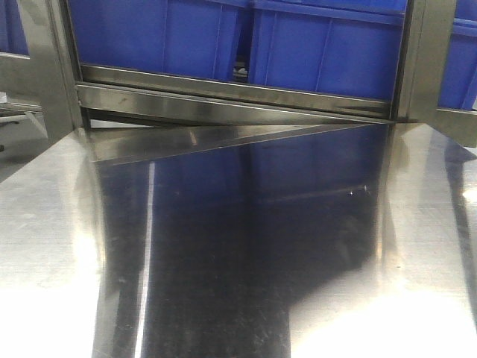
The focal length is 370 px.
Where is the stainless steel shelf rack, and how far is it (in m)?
(48, 98), 0.638 m
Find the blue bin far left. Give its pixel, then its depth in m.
(13, 36), 0.697 m
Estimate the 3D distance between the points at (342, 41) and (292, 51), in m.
0.09
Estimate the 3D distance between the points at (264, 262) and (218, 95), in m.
0.46
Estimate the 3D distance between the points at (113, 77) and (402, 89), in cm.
52.2
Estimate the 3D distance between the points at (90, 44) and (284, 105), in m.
0.39
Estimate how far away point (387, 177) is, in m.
0.73
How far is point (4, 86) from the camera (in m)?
0.68
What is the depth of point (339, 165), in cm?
77.3
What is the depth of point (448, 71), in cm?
70.7
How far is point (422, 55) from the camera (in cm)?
61.1
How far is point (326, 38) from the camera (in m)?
0.68
